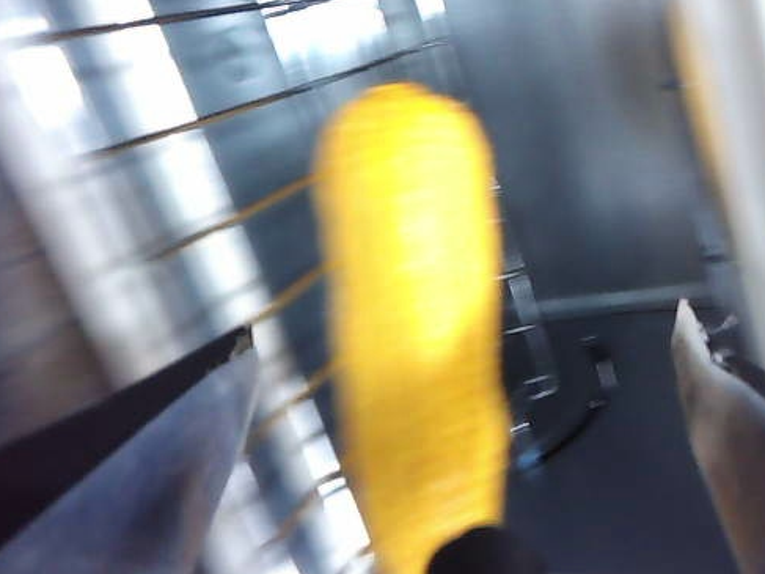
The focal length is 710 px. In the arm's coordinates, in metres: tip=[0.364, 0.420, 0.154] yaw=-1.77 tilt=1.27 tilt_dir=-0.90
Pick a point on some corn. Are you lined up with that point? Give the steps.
Corn: pixel (415, 337)
Where the gripper would land if lowered straight down: (16, 395)
Error right in the image ≈ 0.042 m
Error up in the image ≈ 0.016 m
Image right, in the arm's axes = (cos(yaw), sin(yaw)) = (cos(-1.77), sin(-1.77)) = (-0.198, -0.980)
Image up, in the arm's axes = (-sin(yaw), cos(yaw)) = (0.980, -0.198)
Move = error right * image right + error up * image up = 0.042 * (-0.198, -0.980) + 0.016 * (0.980, -0.198) = (0.007, -0.044) m
Goal = tip + move = (0.364, 0.420) + (0.007, -0.044) = (0.371, 0.376) m
Distance to move = sqrt(0.007^2 + (-0.044)^2) = 0.045 m
Lined up (within 0.02 m)? 0.045 >= 0.02, so no
